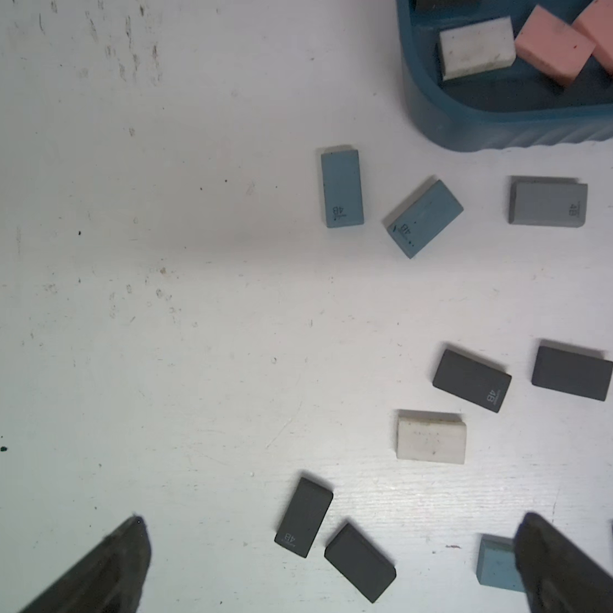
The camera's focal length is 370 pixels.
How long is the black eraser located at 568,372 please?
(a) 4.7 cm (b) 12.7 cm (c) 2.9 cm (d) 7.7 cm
a
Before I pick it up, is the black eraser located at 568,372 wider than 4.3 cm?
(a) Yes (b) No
b
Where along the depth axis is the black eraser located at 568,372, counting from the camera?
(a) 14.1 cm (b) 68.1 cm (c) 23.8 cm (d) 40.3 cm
c
